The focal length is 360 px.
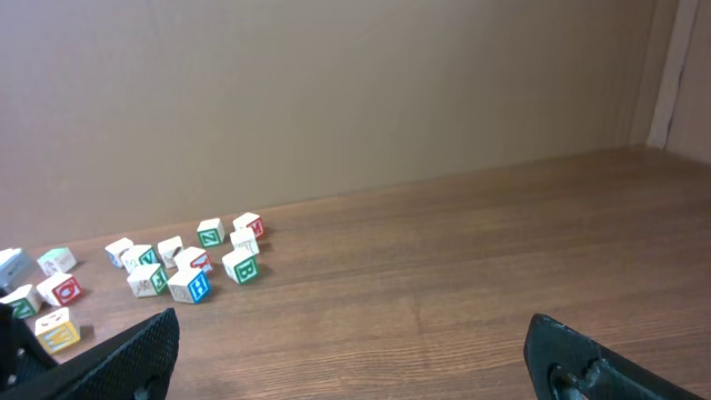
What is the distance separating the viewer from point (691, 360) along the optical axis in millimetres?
269

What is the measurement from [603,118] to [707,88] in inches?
5.17

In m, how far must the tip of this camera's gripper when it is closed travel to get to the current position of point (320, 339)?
0.270

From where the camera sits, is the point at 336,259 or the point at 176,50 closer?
the point at 336,259

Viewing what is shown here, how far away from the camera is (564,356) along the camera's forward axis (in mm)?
78

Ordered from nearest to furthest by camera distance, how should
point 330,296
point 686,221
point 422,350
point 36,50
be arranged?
1. point 422,350
2. point 330,296
3. point 686,221
4. point 36,50

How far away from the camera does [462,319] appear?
0.338 meters

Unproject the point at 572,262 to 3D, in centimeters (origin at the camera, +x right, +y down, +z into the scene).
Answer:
(23.8, 6.9, 38.6)

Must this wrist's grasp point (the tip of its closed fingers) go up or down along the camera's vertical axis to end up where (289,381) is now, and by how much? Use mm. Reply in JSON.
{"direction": "down", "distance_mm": 120}

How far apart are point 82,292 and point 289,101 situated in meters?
0.397

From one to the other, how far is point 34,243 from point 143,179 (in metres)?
0.248

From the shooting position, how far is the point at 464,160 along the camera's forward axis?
63.6 cm

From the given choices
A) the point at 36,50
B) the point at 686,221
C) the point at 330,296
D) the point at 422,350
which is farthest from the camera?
the point at 36,50

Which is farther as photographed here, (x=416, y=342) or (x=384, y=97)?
(x=384, y=97)

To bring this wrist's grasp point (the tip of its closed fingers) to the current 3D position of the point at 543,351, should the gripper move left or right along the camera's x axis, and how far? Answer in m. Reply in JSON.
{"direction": "right", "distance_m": 0.047}

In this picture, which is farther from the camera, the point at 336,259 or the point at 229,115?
the point at 229,115

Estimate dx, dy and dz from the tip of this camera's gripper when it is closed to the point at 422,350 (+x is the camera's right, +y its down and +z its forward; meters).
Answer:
(0.062, 0.097, 0.219)

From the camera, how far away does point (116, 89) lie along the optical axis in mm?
549

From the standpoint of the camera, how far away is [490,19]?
0.547m

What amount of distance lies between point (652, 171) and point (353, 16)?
512mm

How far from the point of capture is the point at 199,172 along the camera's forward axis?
2.005 ft

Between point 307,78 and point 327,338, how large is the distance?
392 millimetres

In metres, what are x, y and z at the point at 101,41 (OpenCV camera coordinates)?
(-0.365, -0.230, 0.521)

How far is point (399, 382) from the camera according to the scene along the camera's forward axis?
28.8 centimetres

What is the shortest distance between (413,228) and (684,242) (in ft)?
0.979

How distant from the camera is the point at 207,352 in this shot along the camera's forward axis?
0.350 meters

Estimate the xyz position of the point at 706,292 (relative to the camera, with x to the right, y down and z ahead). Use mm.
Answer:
(320, 85, 323)
